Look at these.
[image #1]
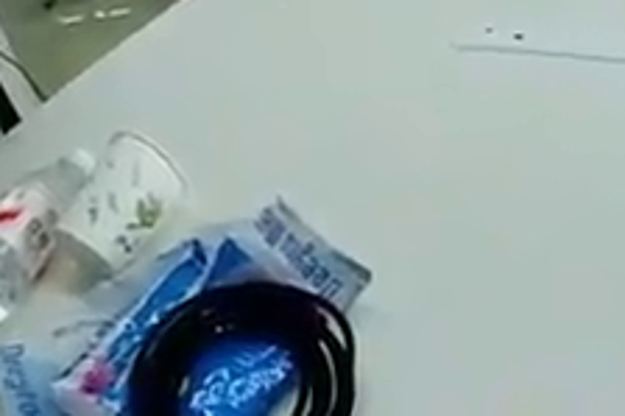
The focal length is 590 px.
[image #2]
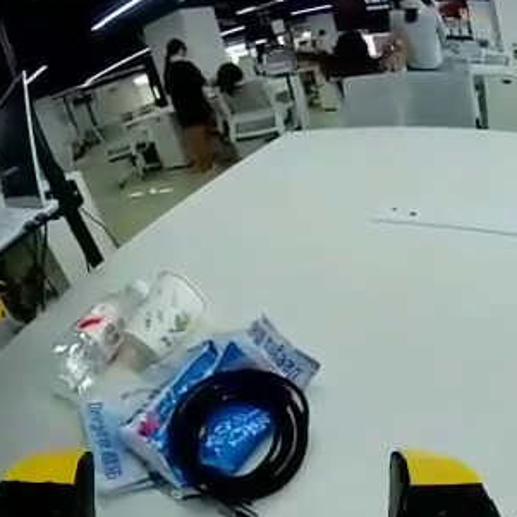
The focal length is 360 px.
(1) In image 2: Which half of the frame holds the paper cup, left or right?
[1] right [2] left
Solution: [2]
